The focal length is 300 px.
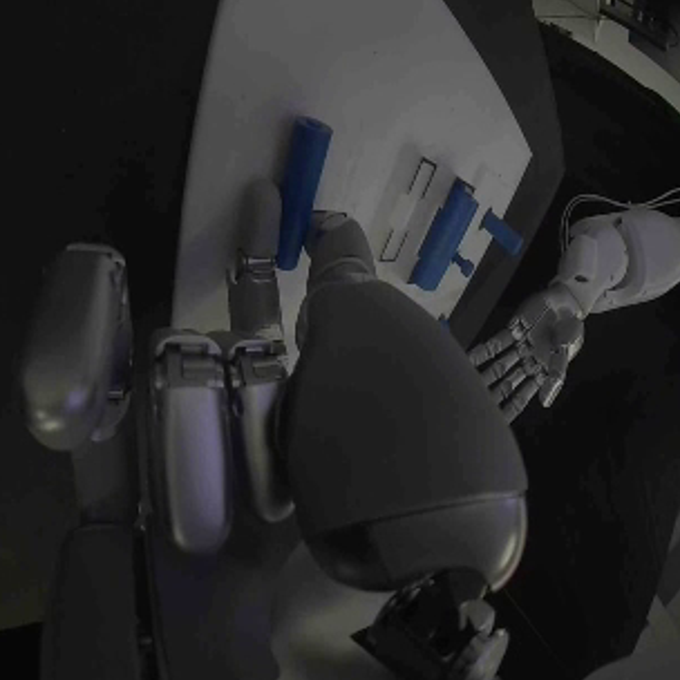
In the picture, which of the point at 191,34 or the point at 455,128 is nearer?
the point at 191,34

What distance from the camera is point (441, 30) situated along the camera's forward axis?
120mm

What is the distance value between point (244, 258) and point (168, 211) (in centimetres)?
3.3

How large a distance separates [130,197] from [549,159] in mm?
578

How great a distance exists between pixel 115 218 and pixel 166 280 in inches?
1.22

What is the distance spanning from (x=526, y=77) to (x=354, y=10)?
23.2 cm

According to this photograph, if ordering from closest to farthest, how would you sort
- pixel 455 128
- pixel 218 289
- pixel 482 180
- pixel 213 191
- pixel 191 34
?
1. pixel 191 34
2. pixel 213 191
3. pixel 218 289
4. pixel 455 128
5. pixel 482 180

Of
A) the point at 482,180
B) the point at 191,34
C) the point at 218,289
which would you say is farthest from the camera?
the point at 482,180

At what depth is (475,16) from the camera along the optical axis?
130 mm

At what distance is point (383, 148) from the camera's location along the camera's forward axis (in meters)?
0.142

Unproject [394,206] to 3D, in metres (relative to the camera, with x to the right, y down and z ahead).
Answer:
(0.033, -0.061, 0.166)

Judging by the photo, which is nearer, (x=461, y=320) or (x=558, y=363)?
(x=558, y=363)

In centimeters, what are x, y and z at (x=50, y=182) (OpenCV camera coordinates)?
(-8.8, -3.7, 5.8)

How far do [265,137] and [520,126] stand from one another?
28.7 centimetres

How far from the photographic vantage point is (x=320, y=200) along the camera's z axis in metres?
0.135

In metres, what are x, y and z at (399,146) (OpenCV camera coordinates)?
(0.034, -0.083, 0.149)

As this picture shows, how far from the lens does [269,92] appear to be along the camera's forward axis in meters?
0.088

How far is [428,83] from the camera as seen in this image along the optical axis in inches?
5.37

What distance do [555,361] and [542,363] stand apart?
0.104 ft

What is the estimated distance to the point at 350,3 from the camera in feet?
0.278

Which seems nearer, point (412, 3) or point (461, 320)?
point (412, 3)

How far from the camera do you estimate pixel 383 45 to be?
0.346 feet

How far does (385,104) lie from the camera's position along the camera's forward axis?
0.126 m
